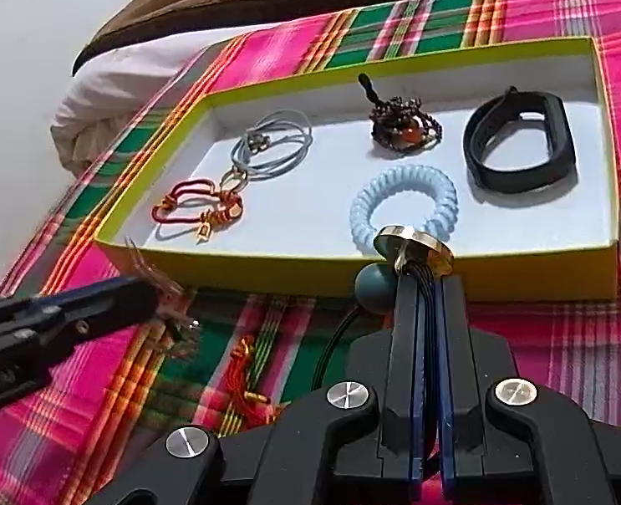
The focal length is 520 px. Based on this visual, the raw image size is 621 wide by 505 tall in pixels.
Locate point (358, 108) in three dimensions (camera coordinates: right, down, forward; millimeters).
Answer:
(29, -92, 319)

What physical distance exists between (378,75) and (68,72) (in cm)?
150.9

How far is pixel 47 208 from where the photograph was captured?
4.768 ft

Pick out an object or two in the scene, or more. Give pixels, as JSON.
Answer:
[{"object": "pale blue coil band", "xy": [402, 206]}]

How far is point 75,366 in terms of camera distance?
278mm

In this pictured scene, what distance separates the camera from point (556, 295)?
177 millimetres

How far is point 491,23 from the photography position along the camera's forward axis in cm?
33.5

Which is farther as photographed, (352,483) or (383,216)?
(383,216)

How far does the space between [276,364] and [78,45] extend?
1.64 metres

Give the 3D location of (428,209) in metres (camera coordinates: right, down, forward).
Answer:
(0.056, -0.020, 0.239)

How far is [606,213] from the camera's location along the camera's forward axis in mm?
193

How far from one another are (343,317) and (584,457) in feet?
0.54

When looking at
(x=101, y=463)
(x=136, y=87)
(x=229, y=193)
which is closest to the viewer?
(x=101, y=463)

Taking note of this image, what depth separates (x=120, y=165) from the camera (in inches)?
16.61

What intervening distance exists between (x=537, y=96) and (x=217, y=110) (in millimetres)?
234

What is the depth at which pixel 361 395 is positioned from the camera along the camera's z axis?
0.08 m

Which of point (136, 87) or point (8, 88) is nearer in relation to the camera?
point (136, 87)

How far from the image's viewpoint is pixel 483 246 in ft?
0.70
